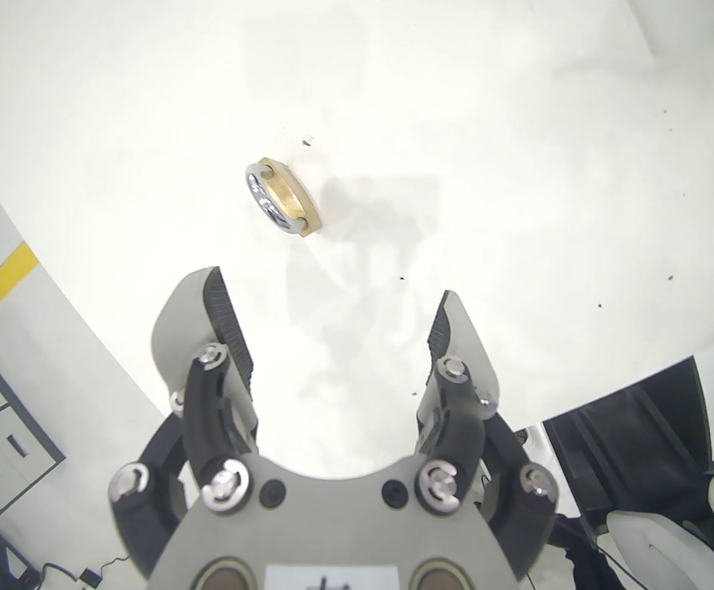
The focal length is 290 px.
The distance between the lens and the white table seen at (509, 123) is 0.161 meters.
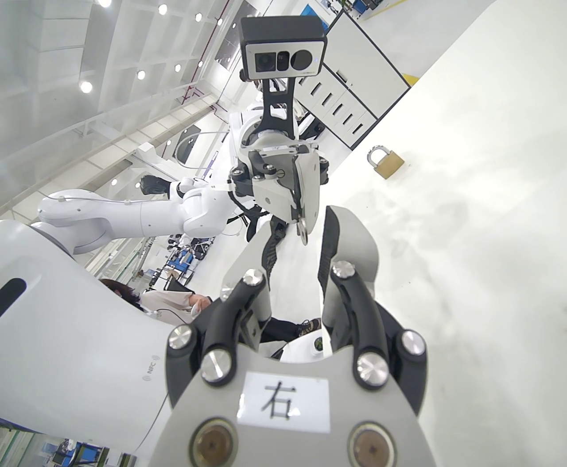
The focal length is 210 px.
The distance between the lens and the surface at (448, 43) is 1.653 meters.
